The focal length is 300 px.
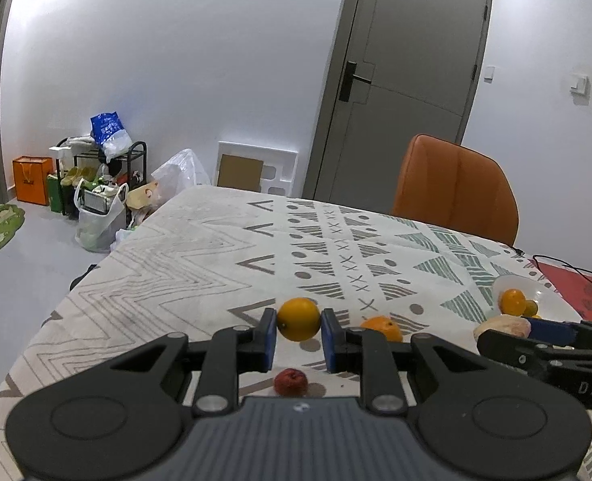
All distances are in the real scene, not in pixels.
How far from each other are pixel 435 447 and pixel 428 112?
1.83 meters

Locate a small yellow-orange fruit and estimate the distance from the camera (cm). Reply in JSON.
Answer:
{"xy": [298, 318], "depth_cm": 14.1}

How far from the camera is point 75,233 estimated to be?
1461 mm

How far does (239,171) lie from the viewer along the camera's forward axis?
1640 mm

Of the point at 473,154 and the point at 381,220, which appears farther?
the point at 473,154

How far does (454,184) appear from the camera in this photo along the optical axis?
2.561 feet

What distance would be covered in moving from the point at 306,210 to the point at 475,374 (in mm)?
440

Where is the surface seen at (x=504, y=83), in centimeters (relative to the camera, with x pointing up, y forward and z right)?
(83.4, 113.5, 109.5)

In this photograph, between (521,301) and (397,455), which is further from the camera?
(521,301)

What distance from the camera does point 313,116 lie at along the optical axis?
1.56 metres

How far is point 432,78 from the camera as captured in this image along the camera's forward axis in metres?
1.41

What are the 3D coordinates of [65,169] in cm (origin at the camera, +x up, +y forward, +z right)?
(47.8, 151.6, -153.9)

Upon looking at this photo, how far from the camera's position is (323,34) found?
1328 mm

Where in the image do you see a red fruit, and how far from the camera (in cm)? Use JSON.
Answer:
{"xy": [290, 381], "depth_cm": 19.3}

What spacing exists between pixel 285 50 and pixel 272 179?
29.36 inches

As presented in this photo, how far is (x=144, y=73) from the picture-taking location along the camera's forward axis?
4.594 ft

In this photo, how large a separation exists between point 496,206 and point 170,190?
1.50m

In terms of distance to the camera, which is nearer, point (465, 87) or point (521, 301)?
point (521, 301)

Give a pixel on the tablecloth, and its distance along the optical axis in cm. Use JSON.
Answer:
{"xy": [207, 258], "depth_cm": 32.9}

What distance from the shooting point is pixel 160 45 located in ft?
4.35
